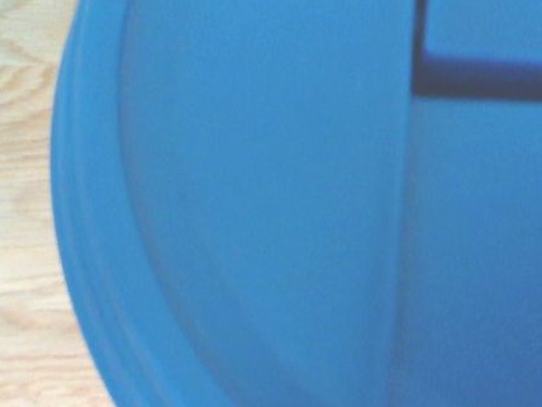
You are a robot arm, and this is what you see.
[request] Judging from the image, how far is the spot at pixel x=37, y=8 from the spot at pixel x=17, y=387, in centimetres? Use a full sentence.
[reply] Taking depth into account, the spot at pixel x=37, y=8 and the spot at pixel x=17, y=387 are 15.8 centimetres apart.
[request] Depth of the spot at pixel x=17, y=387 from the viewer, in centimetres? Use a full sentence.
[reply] Looking through the camera, the spot at pixel x=17, y=387 is about 28.7 centimetres away.
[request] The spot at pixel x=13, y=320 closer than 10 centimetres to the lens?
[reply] No.
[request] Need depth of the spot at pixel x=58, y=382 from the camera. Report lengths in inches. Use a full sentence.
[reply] The camera is separated from the spot at pixel x=58, y=382 by 11.3 inches.
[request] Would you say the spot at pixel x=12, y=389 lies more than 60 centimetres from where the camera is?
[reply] No.
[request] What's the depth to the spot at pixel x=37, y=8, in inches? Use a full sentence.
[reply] In this image, the depth of the spot at pixel x=37, y=8 is roughly 13.0 inches.
